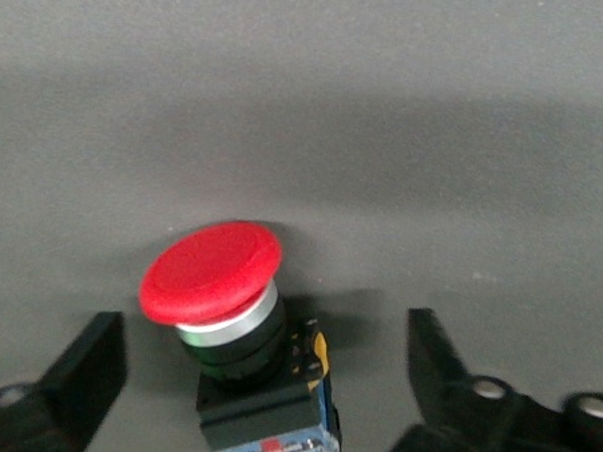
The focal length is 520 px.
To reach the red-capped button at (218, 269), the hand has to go left.
